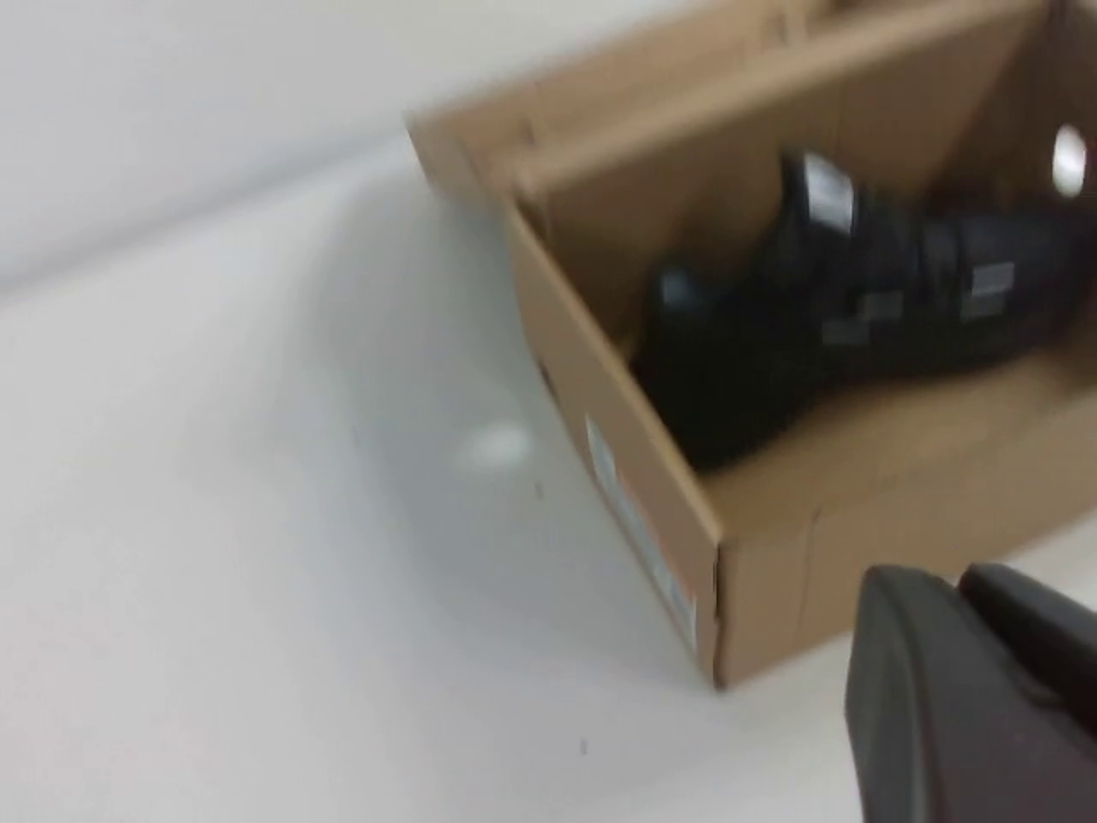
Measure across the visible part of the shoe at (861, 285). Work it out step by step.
Real span ~ 12.2 cm
Opposite edges: (812, 154), (896, 378)
Span in the image = sqrt((896 - 812)**2 + (378 - 154)**2) = 239 px
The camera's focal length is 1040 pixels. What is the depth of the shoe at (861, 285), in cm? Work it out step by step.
Depth = focal length * real span / span in the image = 1040 * 12.2 / 239 = 53.1 cm
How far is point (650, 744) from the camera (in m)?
0.461
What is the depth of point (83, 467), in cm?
60.5
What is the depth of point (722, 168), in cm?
52.5
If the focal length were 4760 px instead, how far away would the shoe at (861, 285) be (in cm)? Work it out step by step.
Depth = focal length * real span / span in the image = 4760 * 12.2 / 239 = 243.0 cm
